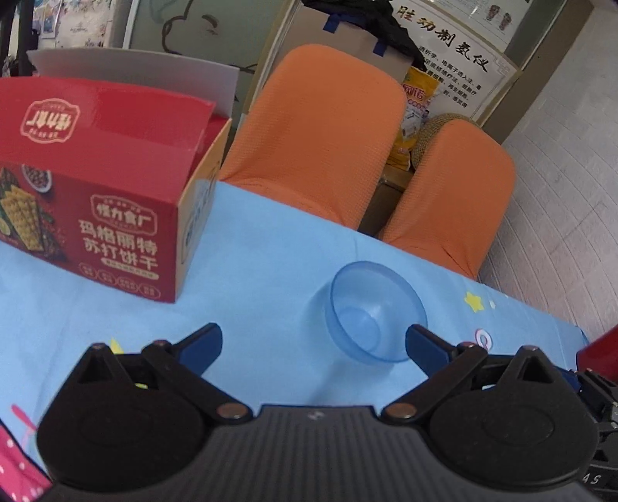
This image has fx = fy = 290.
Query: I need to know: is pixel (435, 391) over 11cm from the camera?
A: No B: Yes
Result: A
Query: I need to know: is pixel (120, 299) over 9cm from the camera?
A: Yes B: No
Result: A
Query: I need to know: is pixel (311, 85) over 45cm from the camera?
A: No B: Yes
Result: B
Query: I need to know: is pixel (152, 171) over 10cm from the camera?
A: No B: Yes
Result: B
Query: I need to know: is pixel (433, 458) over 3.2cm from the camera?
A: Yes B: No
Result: A
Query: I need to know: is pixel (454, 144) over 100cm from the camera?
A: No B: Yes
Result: A
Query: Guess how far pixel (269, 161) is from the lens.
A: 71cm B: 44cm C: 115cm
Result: A
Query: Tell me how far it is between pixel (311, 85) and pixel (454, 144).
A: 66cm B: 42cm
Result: B
